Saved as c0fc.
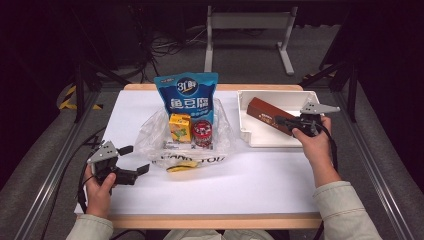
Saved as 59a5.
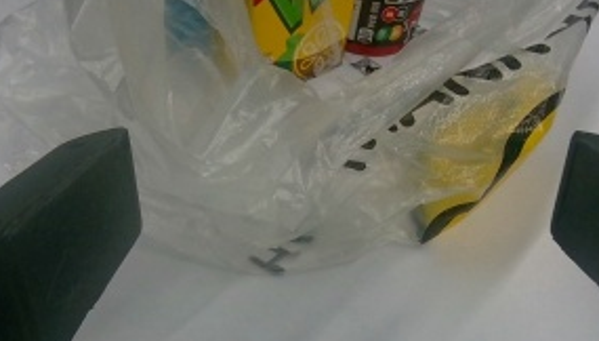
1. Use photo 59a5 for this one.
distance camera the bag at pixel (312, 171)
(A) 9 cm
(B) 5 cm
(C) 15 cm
C
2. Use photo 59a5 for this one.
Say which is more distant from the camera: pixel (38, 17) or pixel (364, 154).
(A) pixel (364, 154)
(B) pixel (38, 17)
B
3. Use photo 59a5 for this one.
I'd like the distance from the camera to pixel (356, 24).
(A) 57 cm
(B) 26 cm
B
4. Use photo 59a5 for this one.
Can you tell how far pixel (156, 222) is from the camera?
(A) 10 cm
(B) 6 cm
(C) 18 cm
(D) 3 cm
C
